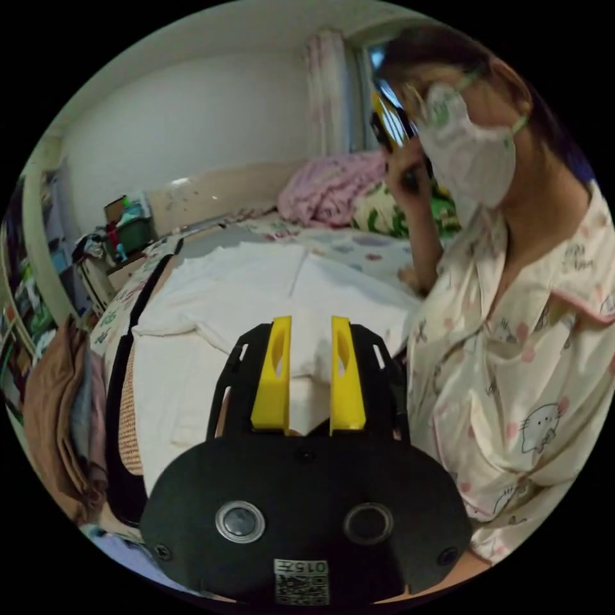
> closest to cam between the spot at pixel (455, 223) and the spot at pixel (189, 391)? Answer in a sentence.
Of the spot at pixel (455, 223) and the spot at pixel (189, 391), the lower depth value goes to the spot at pixel (189, 391).
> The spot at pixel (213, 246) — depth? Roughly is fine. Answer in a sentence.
From where the picture was taken, the spot at pixel (213, 246) is about 1120 mm away.
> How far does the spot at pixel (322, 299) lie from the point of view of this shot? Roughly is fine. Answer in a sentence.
From the lens, the spot at pixel (322, 299) is about 472 mm away.
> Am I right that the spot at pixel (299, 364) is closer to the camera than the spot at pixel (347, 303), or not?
yes
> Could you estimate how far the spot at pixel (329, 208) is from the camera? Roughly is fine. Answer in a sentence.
The spot at pixel (329, 208) is at a depth of 1152 mm.
